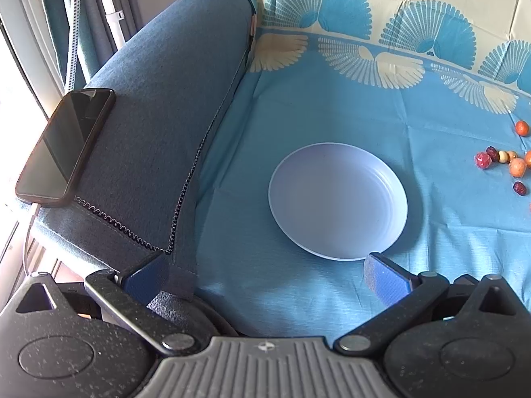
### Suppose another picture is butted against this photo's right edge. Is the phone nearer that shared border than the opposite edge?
no

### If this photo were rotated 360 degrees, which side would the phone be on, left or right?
left

